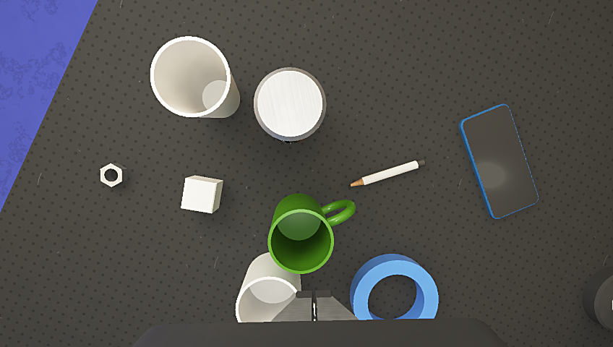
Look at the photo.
(1) Could you work out the distance between the pen @ x=389, y=173 and the cube @ x=202, y=194?
Solution: A string stretched from the pen @ x=389, y=173 to the cube @ x=202, y=194 would measure 23.7 centimetres.
(2) Is the cup @ x=194, y=79 at a shallower depth than the can @ x=290, y=104? Answer yes or no.
Solution: No.
(3) What's the distance from my viewpoint to the pen @ x=389, y=173?
Solution: The camera sees the pen @ x=389, y=173 at a depth of 38.7 centimetres.
(4) What distance separates point x=134, y=315 from the camera?
Solution: The camera sees point x=134, y=315 at a depth of 39.7 centimetres.
(5) What's the camera's distance to the nut @ x=108, y=176?
Solution: The z-distance from the camera to the nut @ x=108, y=176 is 37.3 centimetres.
